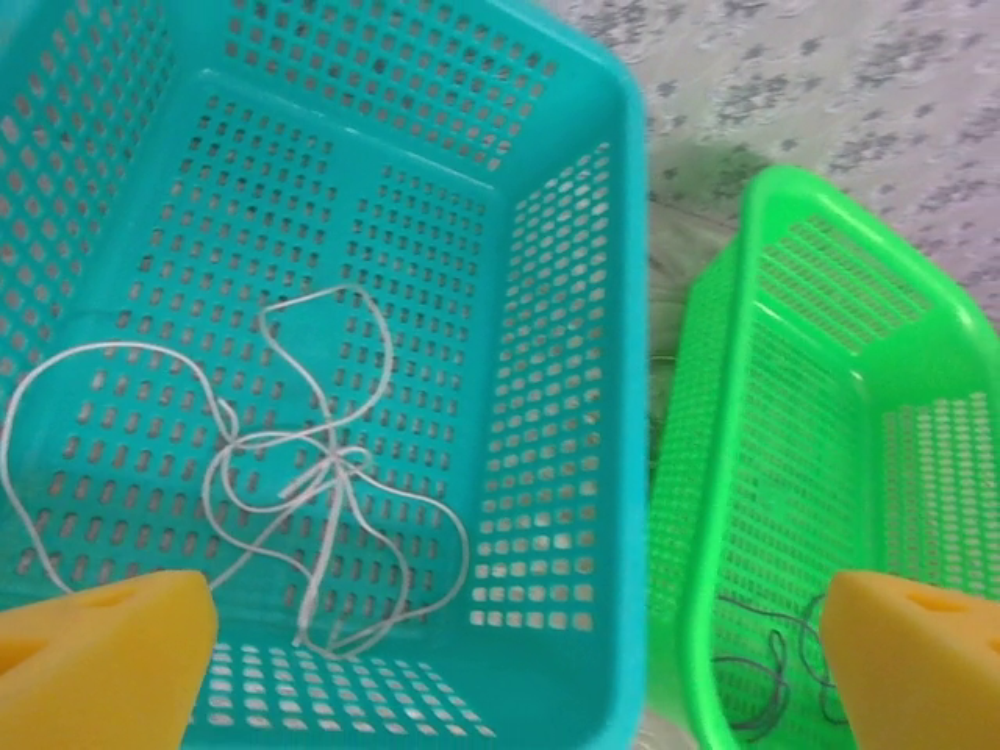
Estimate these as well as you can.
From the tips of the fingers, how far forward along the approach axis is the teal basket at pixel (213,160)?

About 0.265 m, forward only.

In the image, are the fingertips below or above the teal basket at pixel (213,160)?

In the image, the fingertips are below the teal basket at pixel (213,160).

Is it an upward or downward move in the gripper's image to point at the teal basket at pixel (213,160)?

In the picture, up.

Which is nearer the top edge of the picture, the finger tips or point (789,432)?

Point (789,432) is closer to the top edge than the finger tips.

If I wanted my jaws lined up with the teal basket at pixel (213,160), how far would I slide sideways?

About 0.158 m left.

